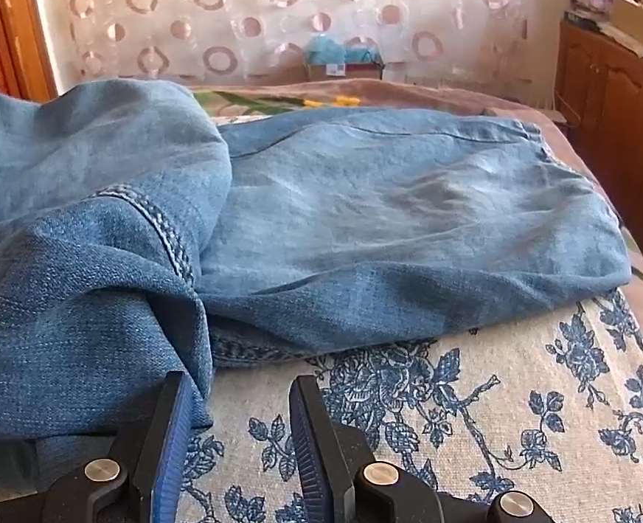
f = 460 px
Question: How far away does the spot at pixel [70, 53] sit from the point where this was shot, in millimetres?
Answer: 1846 mm

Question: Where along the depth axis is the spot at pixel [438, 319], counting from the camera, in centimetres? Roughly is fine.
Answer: 18 cm

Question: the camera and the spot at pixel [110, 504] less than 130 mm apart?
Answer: Yep

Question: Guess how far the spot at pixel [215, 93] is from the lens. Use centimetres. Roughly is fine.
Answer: 127 cm

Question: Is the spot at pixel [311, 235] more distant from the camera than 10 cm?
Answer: Yep

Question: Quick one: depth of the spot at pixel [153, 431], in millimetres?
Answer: 82 mm

